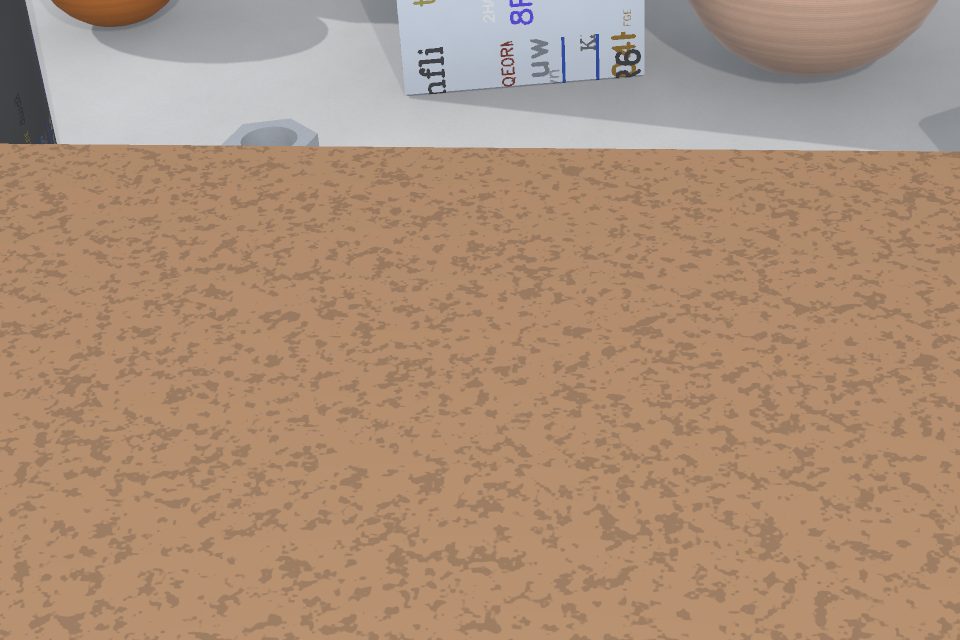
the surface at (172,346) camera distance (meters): 0.18
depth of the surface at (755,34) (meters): 0.38
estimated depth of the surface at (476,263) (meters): 0.19
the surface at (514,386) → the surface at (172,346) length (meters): 0.04
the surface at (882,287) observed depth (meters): 0.18
